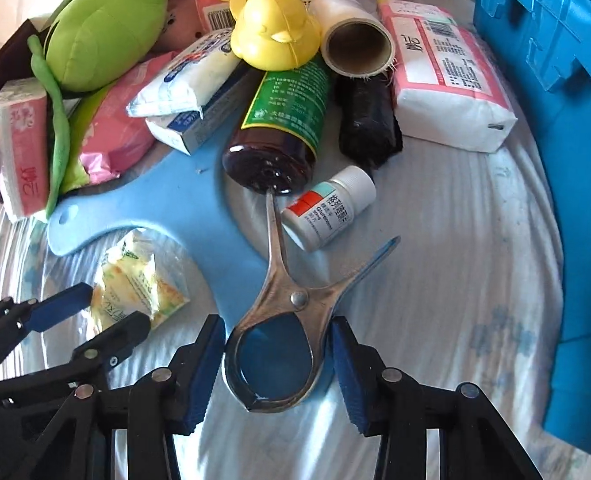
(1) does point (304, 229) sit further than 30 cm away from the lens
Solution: No
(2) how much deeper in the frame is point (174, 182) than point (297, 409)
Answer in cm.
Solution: Approx. 4.9 cm
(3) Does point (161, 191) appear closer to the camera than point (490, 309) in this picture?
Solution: No
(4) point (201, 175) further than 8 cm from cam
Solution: Yes
